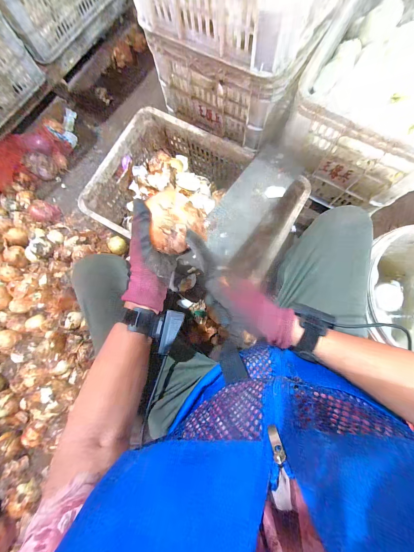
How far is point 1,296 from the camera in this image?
0.765 m

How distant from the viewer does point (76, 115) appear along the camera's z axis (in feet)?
3.028

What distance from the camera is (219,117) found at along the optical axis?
0.576m

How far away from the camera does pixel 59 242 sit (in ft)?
2.625

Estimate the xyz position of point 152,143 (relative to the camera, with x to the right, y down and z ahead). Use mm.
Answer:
(-175, -429, 700)

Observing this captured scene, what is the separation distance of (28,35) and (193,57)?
0.696 m

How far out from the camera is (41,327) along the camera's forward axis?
0.753 meters

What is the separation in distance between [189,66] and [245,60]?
0.476 ft

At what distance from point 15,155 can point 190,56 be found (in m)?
0.785

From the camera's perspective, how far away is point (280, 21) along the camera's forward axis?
1.097ft

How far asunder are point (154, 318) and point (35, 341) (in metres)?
0.697

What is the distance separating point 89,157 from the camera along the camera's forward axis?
90.9cm

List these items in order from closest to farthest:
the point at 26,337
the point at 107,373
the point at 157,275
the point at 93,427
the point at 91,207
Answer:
the point at 93,427 < the point at 107,373 < the point at 157,275 < the point at 91,207 < the point at 26,337

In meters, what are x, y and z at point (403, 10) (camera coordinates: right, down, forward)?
(0.494, -0.667, 0.543)

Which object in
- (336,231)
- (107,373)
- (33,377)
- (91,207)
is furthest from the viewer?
(33,377)

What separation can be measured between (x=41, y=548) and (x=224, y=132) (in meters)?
0.778

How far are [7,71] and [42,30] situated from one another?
191 mm

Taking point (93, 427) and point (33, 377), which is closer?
point (93, 427)

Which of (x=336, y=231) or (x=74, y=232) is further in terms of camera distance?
(x=74, y=232)

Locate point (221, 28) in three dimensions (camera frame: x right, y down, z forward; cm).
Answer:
(2.6, -43.7, 38.3)

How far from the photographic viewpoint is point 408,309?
63.9 cm

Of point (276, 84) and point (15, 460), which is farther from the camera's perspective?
point (15, 460)

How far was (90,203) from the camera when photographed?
59.3cm
